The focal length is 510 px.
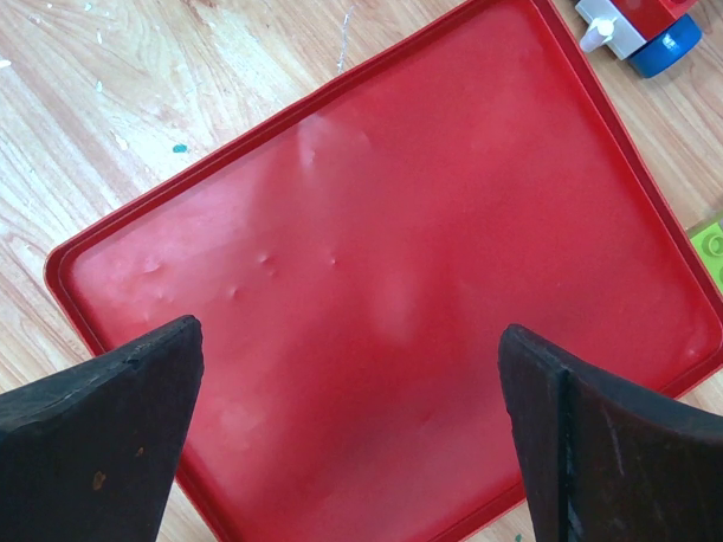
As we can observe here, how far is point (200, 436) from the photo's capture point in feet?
0.735

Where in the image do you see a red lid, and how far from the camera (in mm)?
(406, 285), 227 mm

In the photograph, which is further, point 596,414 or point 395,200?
point 395,200

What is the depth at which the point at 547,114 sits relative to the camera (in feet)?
0.751

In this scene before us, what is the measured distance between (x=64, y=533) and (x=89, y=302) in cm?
15.7

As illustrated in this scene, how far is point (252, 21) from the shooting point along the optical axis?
0.732 ft

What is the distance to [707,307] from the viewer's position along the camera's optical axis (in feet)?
0.765

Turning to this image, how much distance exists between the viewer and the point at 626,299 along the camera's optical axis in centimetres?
23.1

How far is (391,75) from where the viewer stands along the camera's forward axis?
226 millimetres

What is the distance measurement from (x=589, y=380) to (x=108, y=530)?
9.6cm

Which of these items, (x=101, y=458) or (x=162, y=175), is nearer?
(x=101, y=458)

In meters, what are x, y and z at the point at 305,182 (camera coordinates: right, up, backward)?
(-0.024, 0.039, -0.224)

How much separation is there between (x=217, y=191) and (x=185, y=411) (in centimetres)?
11.5

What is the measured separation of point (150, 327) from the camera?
0.222m

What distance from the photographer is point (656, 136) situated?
0.233 meters

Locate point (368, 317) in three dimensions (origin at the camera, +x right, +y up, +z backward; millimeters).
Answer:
(3, -21, -226)

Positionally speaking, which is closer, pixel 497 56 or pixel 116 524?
pixel 116 524

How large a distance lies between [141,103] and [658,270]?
0.245 meters
